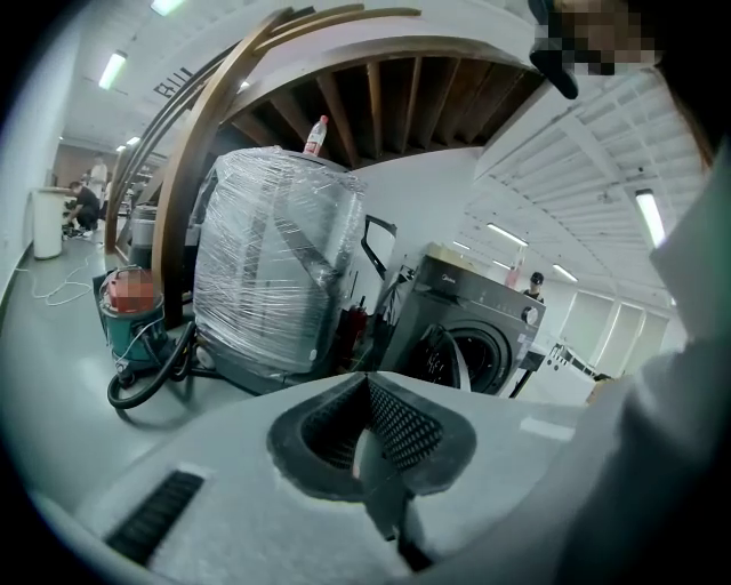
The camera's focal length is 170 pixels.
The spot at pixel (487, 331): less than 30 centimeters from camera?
No.
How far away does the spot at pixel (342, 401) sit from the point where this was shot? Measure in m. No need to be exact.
~0.08 meters.
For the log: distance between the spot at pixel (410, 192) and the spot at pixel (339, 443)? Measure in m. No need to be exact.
~2.09 meters.
